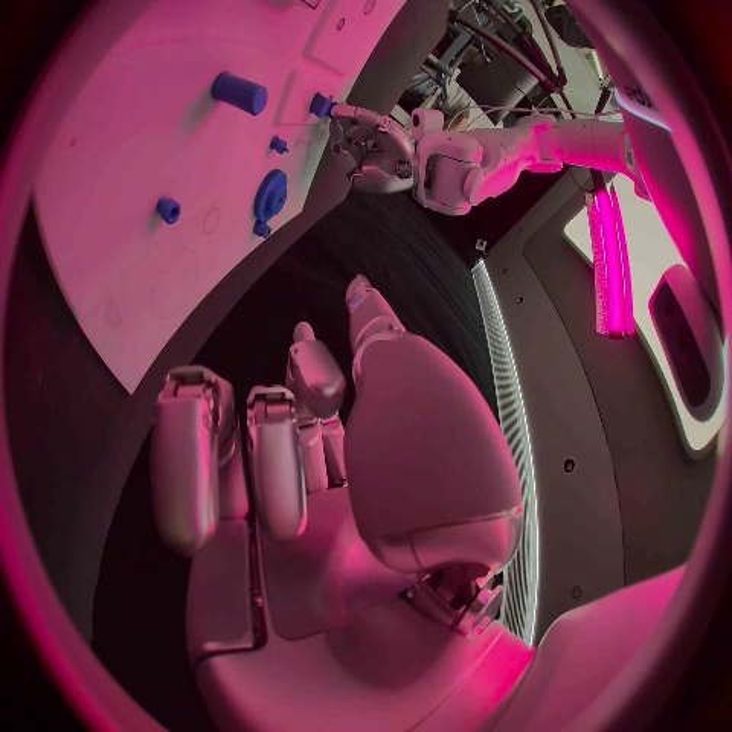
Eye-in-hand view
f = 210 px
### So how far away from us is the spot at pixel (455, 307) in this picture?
Its depth is about 72.7in.

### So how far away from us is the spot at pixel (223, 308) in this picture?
Its depth is about 11.8in.

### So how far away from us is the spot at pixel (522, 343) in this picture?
Its depth is about 73.4in.

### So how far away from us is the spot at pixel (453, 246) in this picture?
Its depth is about 106.4in.

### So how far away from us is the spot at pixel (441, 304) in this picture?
Its depth is about 65.0in.

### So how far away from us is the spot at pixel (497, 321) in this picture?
Its depth is about 87.9in.

